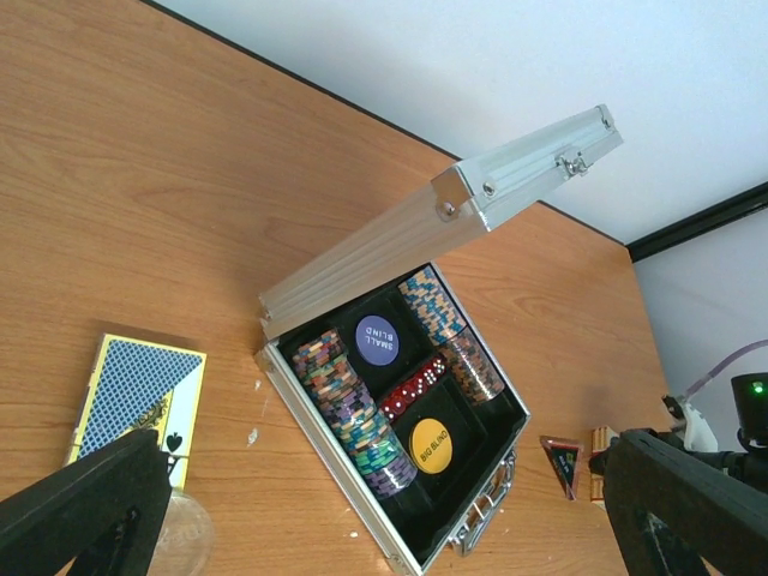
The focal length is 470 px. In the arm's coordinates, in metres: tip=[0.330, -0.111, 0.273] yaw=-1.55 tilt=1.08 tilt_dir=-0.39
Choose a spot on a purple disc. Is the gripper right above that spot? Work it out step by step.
Purple disc: at (376, 340)
Where the gripper would land: (131, 519)
Error right in the image ≈ 0.168 m
Error up in the image ≈ 0.154 m
Image right, in the arm's axes = (cos(yaw), sin(yaw)) = (cos(-1.55), sin(-1.55)) = (0.021, -1.000)
Image up, in the arm's axes = (-sin(yaw), cos(yaw)) = (1.000, 0.021)
Move = error right * image right + error up * image up = 0.168 * (0.021, -1.000) + 0.154 * (1.000, 0.021) = (0.158, -0.165) m
New position = tip + move = (0.330, -0.111) + (0.158, -0.165) = (0.488, -0.276) m
Length of the move = sqrt(0.158^2 + (-0.165)^2) = 0.228 m
Lined up (within 0.02 m)? 0.228 >= 0.02, so no
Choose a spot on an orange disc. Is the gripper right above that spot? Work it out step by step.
Orange disc: at (430, 445)
Where the gripper would land: (131, 519)
Error right in the image ≈ 0.228 m
Error up in the image ≈ 0.066 m
Image right, in the arm's axes = (cos(yaw), sin(yaw)) = (cos(-1.55), sin(-1.55)) = (0.021, -1.000)
Image up, in the arm's axes = (-sin(yaw), cos(yaw)) = (1.000, 0.021)
Move = error right * image right + error up * image up = 0.228 * (0.021, -1.000) + 0.066 * (1.000, 0.021) = (0.071, -0.227) m
New position = tip + move = (0.330, -0.111) + (0.071, -0.227) = (0.401, -0.338) m
Length of the move = sqrt(0.071^2 + (-0.227)^2) = 0.238 m
Lined up (within 0.02 m)? 0.238 >= 0.02, so no
